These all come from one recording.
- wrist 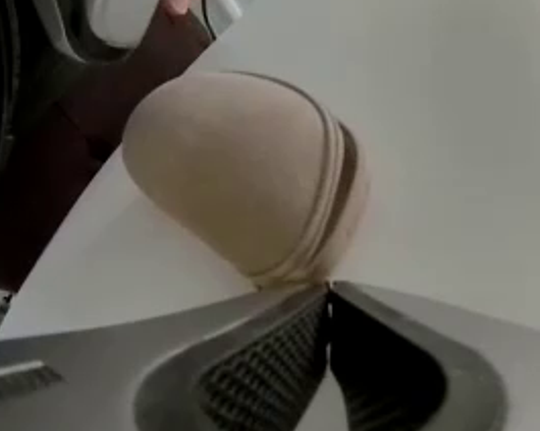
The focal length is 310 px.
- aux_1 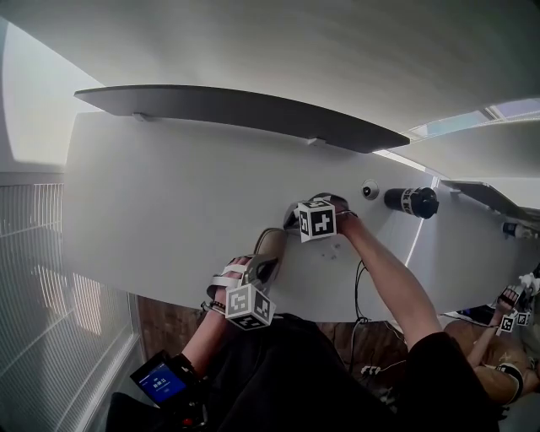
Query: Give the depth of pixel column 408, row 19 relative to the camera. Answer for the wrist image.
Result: 20.2 cm.
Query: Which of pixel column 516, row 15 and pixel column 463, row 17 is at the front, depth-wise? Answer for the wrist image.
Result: Pixel column 516, row 15.
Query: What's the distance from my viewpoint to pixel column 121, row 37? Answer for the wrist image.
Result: 9.7 cm.
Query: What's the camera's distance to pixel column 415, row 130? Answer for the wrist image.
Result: 15.4 cm.
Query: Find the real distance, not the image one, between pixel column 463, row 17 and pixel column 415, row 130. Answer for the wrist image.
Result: 12.0 cm.
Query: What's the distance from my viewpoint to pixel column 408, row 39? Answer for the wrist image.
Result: 19.0 cm.
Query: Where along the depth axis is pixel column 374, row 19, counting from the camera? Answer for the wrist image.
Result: 22.8 cm.
